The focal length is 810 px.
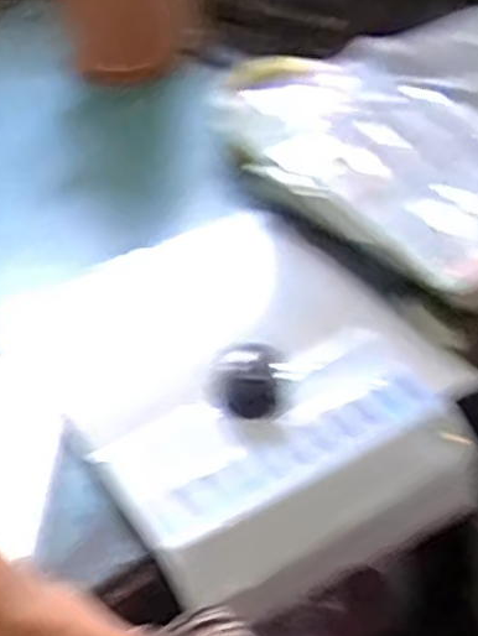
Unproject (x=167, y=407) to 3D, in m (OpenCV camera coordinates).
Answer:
(-0.058, 0.073, 0.649)

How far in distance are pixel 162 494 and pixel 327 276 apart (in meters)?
0.257

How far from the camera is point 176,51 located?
1.075m

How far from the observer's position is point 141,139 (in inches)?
35.49

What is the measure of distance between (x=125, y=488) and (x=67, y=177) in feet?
1.545

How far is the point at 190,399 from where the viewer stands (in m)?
0.648

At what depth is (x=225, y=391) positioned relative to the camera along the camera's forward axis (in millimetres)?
617

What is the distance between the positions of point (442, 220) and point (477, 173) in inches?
4.39

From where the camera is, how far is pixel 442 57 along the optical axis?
121.4 centimetres

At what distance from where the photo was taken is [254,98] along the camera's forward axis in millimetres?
859

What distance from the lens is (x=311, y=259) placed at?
0.729 meters

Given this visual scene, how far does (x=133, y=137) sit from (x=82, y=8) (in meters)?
0.250

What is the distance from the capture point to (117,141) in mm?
905

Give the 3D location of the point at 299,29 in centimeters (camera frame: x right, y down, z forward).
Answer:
(13.1, -67.7, 206.5)

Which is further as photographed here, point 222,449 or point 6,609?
point 222,449

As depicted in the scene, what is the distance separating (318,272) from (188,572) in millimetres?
298

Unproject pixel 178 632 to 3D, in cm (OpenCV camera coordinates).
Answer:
(-2.7, 14.5, 35.5)

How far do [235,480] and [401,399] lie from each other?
0.483 feet

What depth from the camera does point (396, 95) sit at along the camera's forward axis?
853mm
